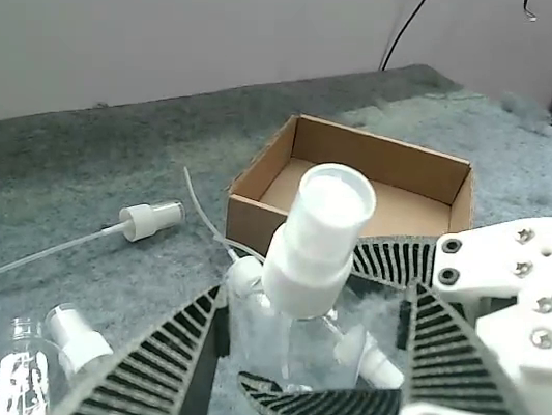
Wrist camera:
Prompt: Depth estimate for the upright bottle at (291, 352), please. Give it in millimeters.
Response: 153 millimeters

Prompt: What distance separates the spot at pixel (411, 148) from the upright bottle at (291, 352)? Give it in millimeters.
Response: 298 millimeters

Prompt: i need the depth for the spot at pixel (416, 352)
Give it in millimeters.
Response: 99 millimeters

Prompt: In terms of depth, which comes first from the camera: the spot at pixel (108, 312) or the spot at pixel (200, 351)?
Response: the spot at pixel (200, 351)

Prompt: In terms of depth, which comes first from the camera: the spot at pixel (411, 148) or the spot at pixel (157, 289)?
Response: the spot at pixel (157, 289)

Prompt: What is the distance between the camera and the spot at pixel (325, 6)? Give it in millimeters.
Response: 590 millimeters

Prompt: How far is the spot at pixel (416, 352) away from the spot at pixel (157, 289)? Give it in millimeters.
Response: 214 millimeters

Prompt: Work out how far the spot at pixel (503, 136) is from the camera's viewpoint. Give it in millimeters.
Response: 529 millimeters

